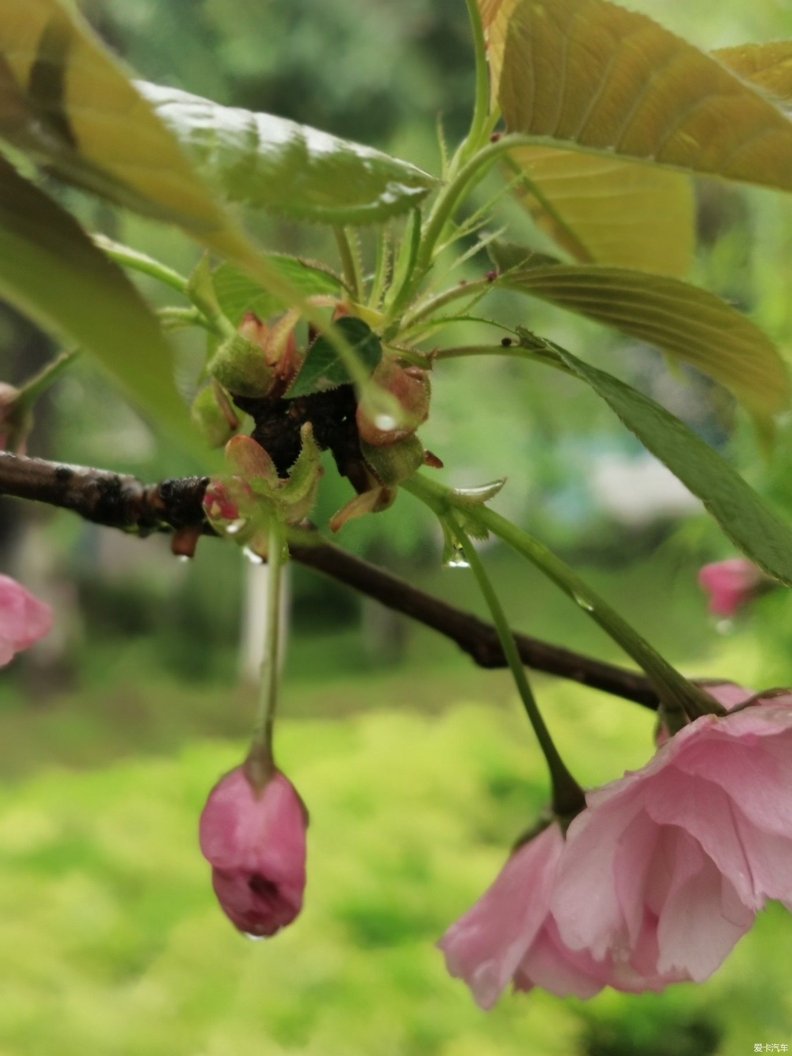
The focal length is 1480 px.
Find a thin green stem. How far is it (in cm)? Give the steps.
Pixel: (580, 594)
Endpoints: (418, 473), (722, 711)
Apparent size = sqrt((722 - 418)^2 + (711 - 473)^2) = 386 px
Physical size ≈ 4.1 cm
Distance from the camera = focal length * physical size / apparent size = 1480 * 4.1 / 386 = 15.7 cm
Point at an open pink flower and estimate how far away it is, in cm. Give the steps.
Pixel: (534, 937)
Endpoints: (468, 912), (662, 987)
Apparent size = sqrt((662 - 468)^2 + (987 - 912)^2) = 208 px
Physical size ≈ 2.3 cm
Distance from the camera = focal length * physical size / apparent size = 1480 * 2.3 / 208 = 16.4 cm
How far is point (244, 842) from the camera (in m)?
0.142
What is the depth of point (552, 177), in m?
0.204
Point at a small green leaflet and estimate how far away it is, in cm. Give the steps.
Pixel: (259, 298)
Endpoints: (216, 294), (339, 279)
Apparent size = sqrt((339 - 216)^2 + (294 - 279)^2) = 124 px
Physical size ≈ 1.4 cm
Distance from the camera = focal length * physical size / apparent size = 1480 * 1.4 / 124 = 16.7 cm
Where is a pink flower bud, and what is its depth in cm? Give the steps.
Pixel: (255, 851)
Endpoints: (242, 767), (263, 935)
Apparent size = sqrt((263 - 242)^2 + (935 - 767)^2) = 169 px
Physical size ≈ 1.6 cm
Distance from the camera = focal length * physical size / apparent size = 1480 * 1.6 / 169 = 14.0 cm
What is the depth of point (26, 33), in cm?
10.7
